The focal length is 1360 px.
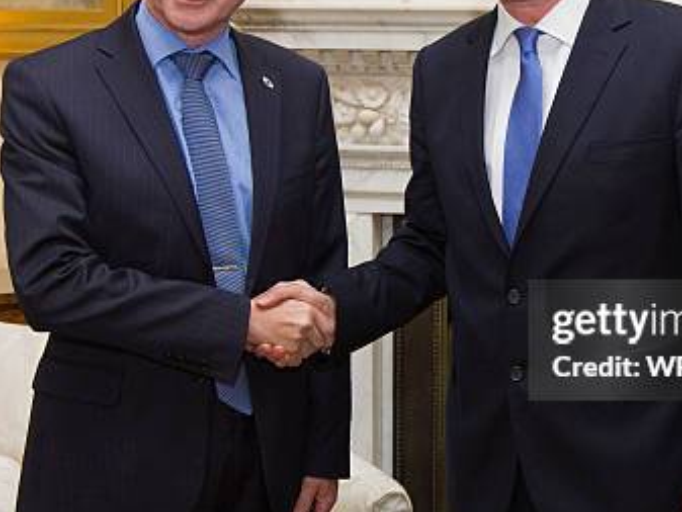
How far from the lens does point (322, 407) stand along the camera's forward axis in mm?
2212

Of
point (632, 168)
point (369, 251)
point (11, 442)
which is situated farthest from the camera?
point (369, 251)

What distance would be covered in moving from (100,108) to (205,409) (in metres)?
0.47

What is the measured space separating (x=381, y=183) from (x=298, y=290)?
1616mm

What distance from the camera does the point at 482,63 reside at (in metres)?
2.11

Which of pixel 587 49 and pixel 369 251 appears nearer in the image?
pixel 587 49

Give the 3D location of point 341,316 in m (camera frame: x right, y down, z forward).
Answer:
(0.00, 0.10, 2.16)

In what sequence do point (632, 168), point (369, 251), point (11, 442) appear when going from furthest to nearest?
point (369, 251) → point (11, 442) → point (632, 168)

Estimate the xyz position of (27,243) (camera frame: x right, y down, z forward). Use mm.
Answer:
(-450, -18, 1984)

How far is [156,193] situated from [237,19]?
1.60m

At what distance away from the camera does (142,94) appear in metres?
2.03

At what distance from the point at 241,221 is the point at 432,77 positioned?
1.29ft

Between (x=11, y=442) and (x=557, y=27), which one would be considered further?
(x=11, y=442)

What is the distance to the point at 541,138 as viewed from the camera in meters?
1.98

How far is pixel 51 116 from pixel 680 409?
102cm

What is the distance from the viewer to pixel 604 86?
1.96 m

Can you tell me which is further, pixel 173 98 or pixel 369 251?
pixel 369 251

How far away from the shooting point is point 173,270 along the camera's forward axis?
2.03 m

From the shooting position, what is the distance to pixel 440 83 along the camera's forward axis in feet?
7.08

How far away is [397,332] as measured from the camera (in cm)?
380

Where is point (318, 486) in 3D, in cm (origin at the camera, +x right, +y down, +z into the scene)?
(-4, 37, 223)

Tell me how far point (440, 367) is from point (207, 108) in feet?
6.09

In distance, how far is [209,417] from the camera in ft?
6.73
